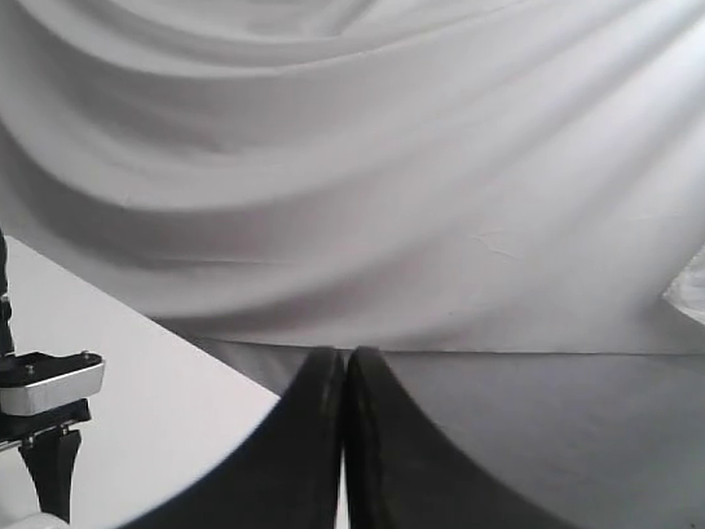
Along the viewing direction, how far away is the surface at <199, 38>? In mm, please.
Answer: Approx. 1263 millimeters
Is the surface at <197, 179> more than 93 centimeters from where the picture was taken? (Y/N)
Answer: Y
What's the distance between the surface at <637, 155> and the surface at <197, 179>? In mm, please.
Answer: Approx. 847 millimeters
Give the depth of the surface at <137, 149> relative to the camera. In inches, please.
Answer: Approx. 55.1 inches
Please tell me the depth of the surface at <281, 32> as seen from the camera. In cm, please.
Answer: Approx. 122.5 centimeters
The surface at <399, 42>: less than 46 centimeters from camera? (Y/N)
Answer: N
